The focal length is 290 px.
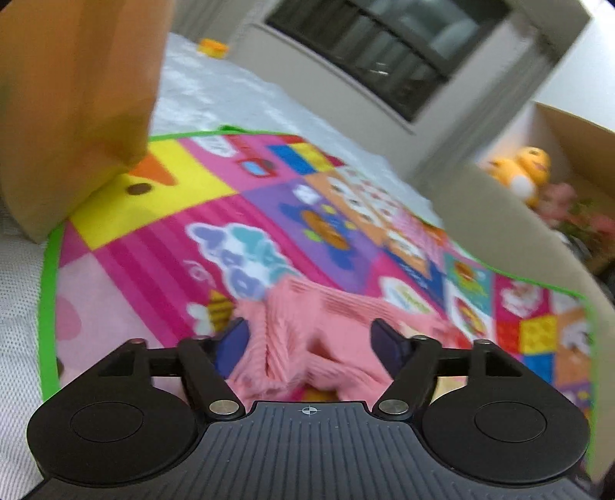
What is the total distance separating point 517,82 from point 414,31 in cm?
85.9

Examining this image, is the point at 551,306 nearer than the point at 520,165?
Yes

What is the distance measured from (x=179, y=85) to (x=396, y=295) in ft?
2.011

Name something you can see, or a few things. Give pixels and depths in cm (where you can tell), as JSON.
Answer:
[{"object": "bright patchwork play mat", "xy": [162, 239], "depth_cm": 22.2}, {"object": "cardboard box", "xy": [569, 139]}, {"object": "yellow plush toy", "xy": [519, 169], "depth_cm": 108.5}, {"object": "dark window", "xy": [384, 50]}, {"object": "pink ribbed garment", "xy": [308, 327]}]

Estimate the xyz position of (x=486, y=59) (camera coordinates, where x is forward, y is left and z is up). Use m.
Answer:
(1.484, -1.333, 1.474)

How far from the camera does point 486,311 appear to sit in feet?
2.185

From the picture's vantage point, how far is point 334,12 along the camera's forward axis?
1566 mm

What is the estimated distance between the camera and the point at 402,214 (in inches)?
30.72

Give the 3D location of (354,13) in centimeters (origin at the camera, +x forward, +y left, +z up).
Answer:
(155.5, -33.2, 179.4)

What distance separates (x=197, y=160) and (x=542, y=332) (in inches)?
32.44

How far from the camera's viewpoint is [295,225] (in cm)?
37.0

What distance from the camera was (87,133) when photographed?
12.0 centimetres

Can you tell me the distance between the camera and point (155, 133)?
32.7 centimetres

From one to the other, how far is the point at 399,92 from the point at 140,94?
2.249m

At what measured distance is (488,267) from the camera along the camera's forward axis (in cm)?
78.7

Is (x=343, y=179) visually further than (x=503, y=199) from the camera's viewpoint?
No

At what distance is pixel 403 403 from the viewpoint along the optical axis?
2.43 inches

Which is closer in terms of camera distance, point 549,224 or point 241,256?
point 241,256
